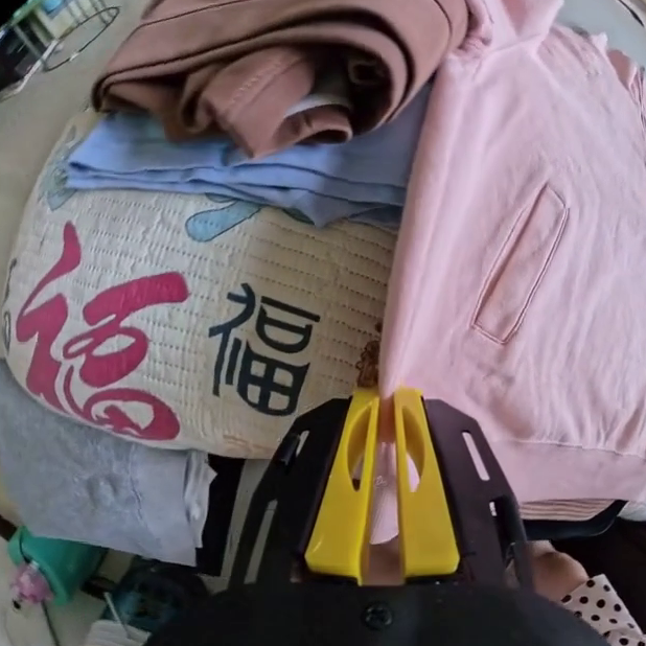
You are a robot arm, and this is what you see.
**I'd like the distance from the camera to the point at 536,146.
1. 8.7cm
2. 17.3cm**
2.

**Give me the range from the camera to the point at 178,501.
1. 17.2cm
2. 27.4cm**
2.

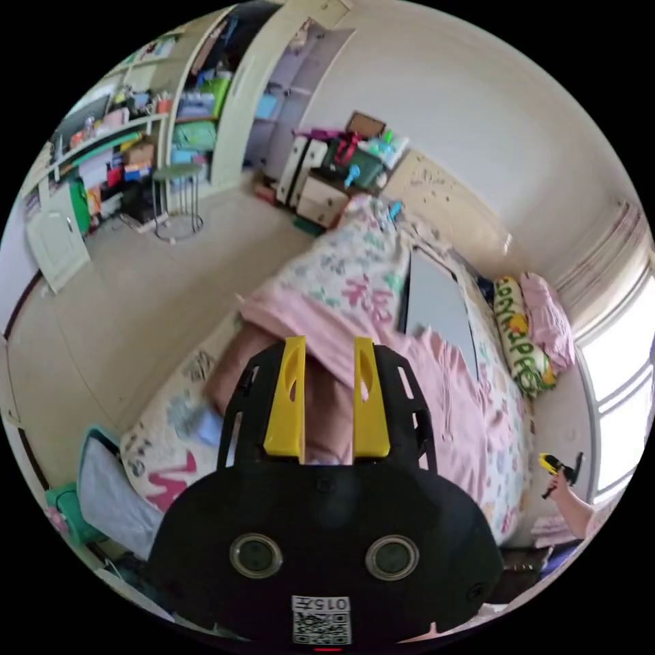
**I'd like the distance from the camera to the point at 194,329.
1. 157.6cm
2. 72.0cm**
2.

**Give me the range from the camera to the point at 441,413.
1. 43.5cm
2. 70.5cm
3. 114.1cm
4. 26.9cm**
1.

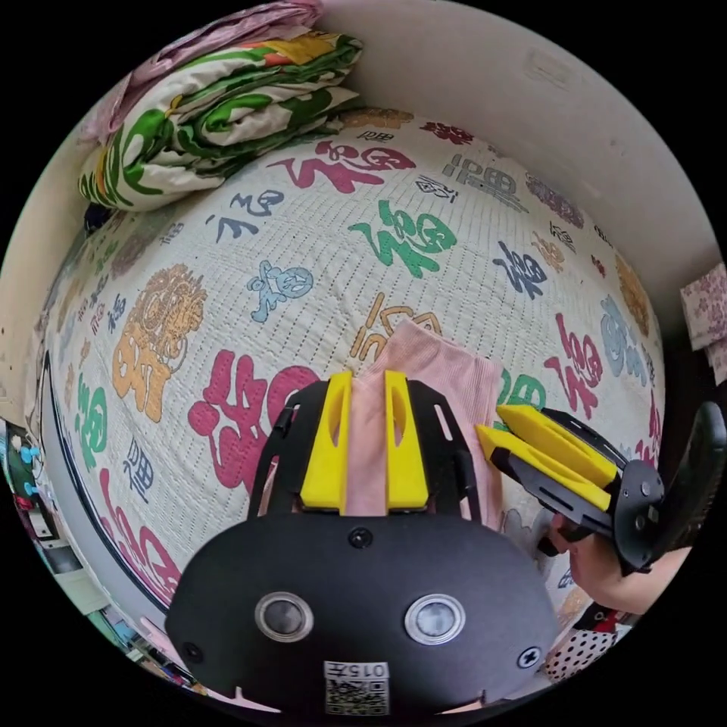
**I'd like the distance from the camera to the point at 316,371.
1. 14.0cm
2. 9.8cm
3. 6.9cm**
1.

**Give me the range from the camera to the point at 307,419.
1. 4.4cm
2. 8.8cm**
2.

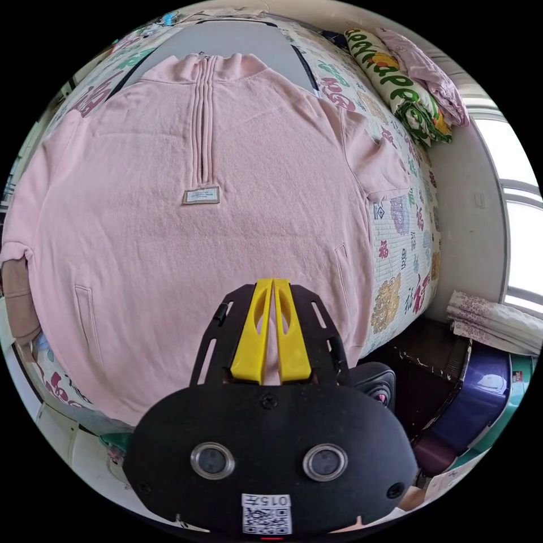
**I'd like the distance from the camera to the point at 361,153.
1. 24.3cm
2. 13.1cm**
1.

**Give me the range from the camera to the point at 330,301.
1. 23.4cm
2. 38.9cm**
1.

